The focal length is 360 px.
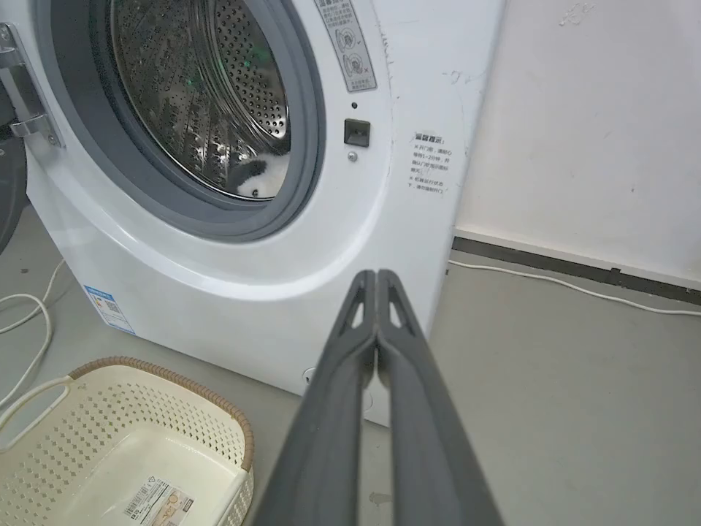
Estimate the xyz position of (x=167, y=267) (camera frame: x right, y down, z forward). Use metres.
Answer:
(-0.267, 0.006, 0.541)

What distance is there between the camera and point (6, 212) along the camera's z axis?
476 millimetres

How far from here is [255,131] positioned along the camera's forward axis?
1.825 feet

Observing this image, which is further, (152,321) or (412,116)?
(152,321)

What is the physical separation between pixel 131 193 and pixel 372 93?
1.207ft

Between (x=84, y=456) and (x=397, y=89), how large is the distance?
25.90 inches

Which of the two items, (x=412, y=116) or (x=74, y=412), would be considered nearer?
(x=412, y=116)

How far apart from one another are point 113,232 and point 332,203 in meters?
0.368

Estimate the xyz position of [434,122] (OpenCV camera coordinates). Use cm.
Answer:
(6.5, -10.8, 28.1)

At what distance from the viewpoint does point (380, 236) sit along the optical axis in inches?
14.01

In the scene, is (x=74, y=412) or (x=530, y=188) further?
(x=530, y=188)

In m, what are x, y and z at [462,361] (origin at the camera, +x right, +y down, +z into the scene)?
(0.227, 0.198, 0.701)

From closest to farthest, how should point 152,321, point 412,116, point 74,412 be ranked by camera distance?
point 412,116, point 74,412, point 152,321

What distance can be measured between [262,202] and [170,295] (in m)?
0.213

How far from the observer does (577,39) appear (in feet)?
2.177

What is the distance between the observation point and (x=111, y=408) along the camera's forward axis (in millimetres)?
551

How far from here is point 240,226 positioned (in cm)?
44.8

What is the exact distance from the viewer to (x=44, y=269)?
3.026ft

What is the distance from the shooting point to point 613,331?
2.489 ft

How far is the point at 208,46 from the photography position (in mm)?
478

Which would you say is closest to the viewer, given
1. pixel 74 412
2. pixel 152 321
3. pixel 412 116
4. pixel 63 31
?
pixel 412 116

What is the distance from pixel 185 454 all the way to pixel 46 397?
0.306 m

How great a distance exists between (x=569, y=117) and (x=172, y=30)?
72.2cm
